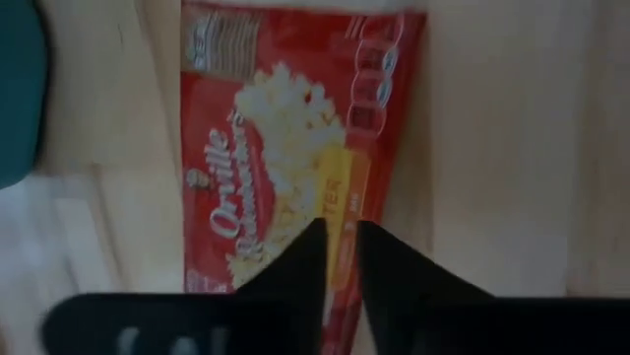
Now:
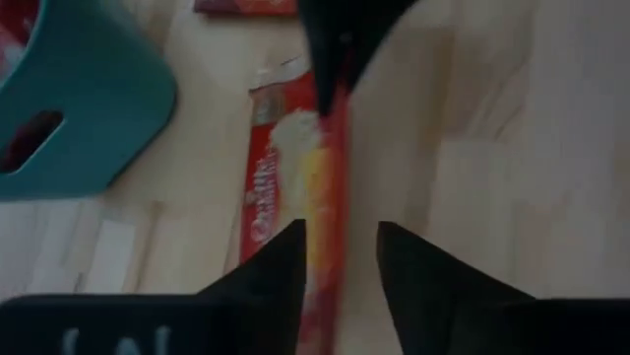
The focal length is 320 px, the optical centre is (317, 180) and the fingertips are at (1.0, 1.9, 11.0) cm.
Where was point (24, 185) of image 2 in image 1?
out of view
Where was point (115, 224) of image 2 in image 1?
[67, 201]
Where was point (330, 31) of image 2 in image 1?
out of view
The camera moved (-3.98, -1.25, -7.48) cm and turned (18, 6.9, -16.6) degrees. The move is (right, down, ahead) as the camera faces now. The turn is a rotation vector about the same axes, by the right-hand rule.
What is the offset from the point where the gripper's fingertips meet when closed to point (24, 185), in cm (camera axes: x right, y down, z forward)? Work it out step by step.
Match in image 1: out of view, so can't triangulate
Estimated depth ≈ 21.9 cm
Right of the camera ≈ -20.4 cm
Down from the camera ≈ 0.4 cm
Offset = (right, down, depth) - fingertips = (-20.4, 0.4, 21.9) - (1.0, 1.9, 11.0) = (-21.4, -1.5, 10.9) cm
Between the fingers? no
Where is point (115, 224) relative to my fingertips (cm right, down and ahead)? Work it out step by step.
Match in image 1: (67, 201)
Lens distortion: small
Without the rotation = (67, 201) rotated by (-18, -6.9, 16.6) degrees = (-23, 222)
Parallax in x = -23 - 115 = -138 px
Pixels from centre = -23 - 317 = -340 px
Depth = (focal length × move right - pixels from centre × move ahead) / parallax = (320 × (-3.98) - (-340) × (-7.48)) / (-138) = (-1273.6 - 2543.2) / (-138) = -3816.8 / (-138) = 27.7 cm
Right of the camera ≈ -17.7 cm
Down from the camera ≈ 3.8 cm
Offset = (right, down, depth) - fingertips = (-17.7, 3.8, 27.7) - (1.0, 1.9, 11.0) = (-18.7, 1.9, 16.7) cm
Between the fingers? no
